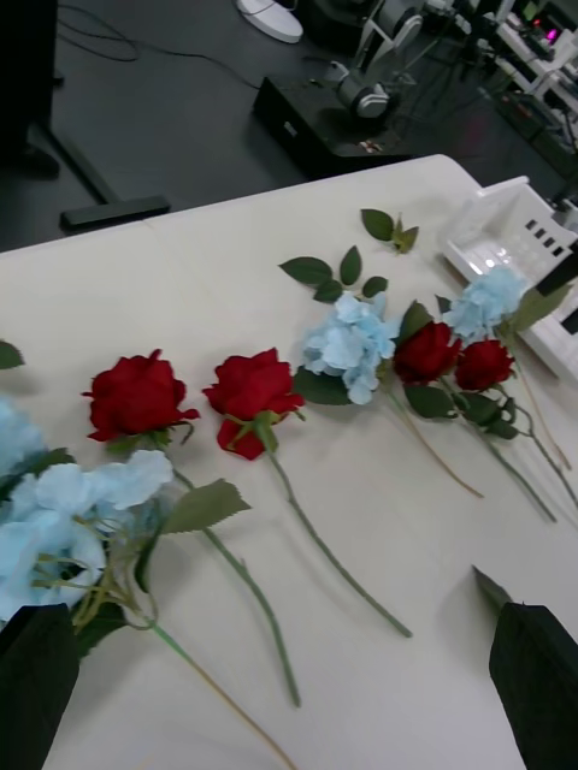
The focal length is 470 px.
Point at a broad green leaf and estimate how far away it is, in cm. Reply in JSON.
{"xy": [310, 271], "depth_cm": 63.5}
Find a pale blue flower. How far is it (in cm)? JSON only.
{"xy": [487, 303], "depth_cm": 67.6}
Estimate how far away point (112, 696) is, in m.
0.314
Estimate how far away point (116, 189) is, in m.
1.646
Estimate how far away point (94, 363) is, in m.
0.438
